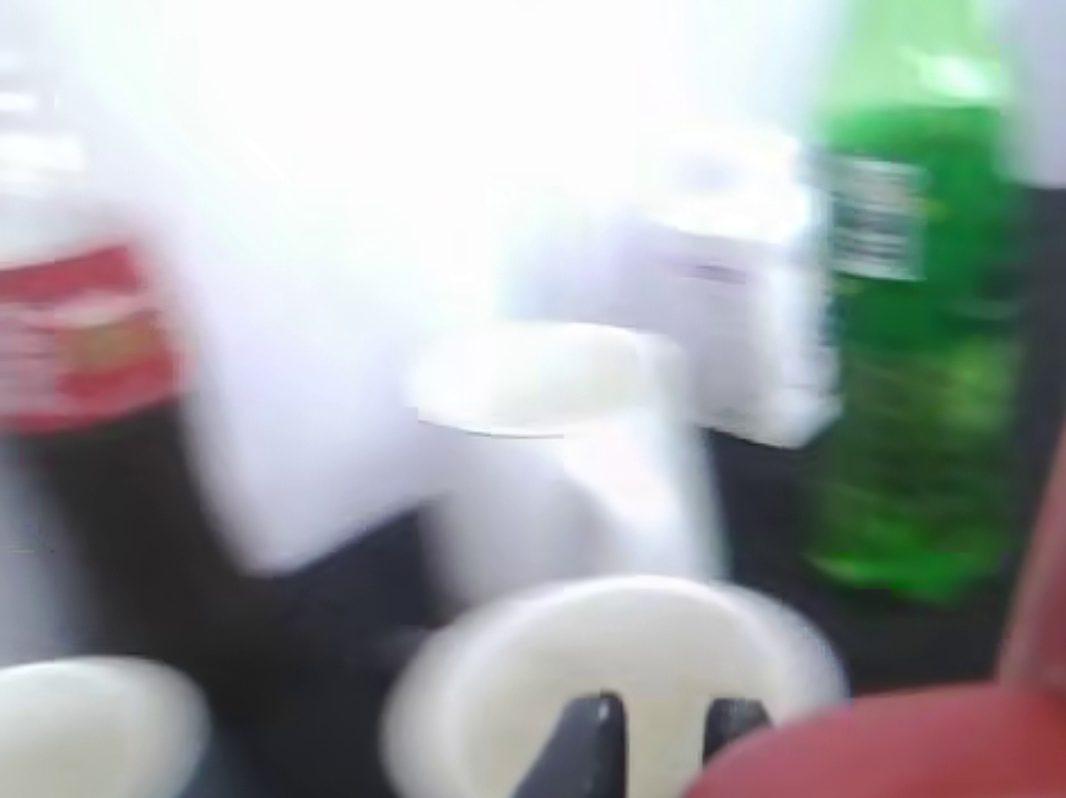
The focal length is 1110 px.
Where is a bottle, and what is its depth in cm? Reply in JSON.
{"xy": [917, 526], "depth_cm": 35.6}
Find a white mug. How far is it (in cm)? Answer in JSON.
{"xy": [573, 471], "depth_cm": 32.0}
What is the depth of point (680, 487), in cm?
34.8
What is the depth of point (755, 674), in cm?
23.6
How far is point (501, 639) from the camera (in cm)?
23.7
